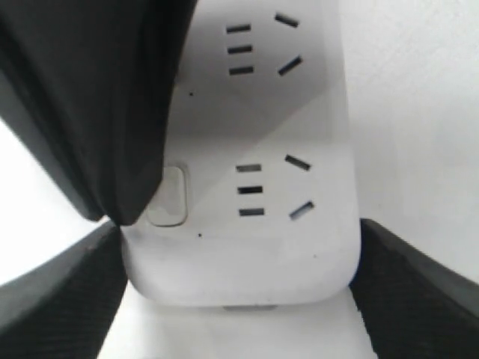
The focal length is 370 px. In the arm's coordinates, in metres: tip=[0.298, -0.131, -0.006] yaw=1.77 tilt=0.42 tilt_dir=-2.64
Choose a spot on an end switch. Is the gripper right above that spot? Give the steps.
End switch: pixel (169, 197)
Going straight down, the gripper lands at: (243, 261)
Offset right in the image ≈ -0.017 m
Offset up in the image ≈ 0.021 m
Image right, in the arm's axes = (cos(yaw), sin(yaw)) = (cos(1.77), sin(1.77)) = (-0.198, 0.980)
Image up, in the arm's axes = (-sin(yaw), cos(yaw)) = (-0.980, -0.198)
Move = offset right × image right + offset up × image up = -0.017 × (-0.198, 0.980) + 0.021 × (-0.980, -0.198) = (-0.017, -0.021) m
New position = tip + move = (0.298, -0.131) + (-0.017, -0.021) = (0.281, -0.152) m
Distance to move = √((-0.017)² + (-0.021)²) = 0.027 m
Lined up (within 0.02 m)? 0.027 ≥ 0.02, so no
